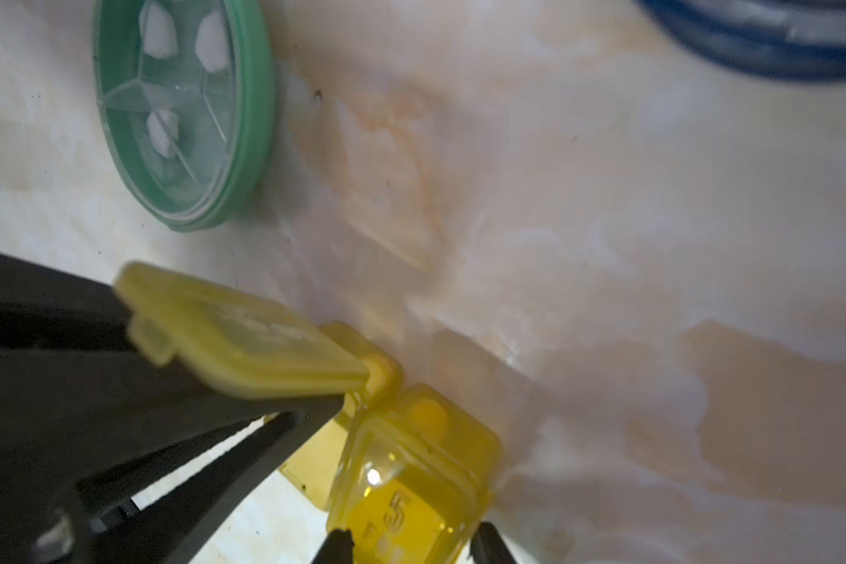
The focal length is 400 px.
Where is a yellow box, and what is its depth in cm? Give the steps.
Pixel: (423, 456)
Edges: (344, 455), (473, 533)
Size in the image = sqrt((473 - 344)^2 + (533 - 455)^2) = 151 px
Real size ≈ 3.5 cm
Depth = focal length * real size / size in the image = 400 * 3.5 / 151 = 9.3 cm
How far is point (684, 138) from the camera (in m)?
0.067
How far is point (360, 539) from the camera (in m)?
0.095
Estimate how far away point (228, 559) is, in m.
0.183
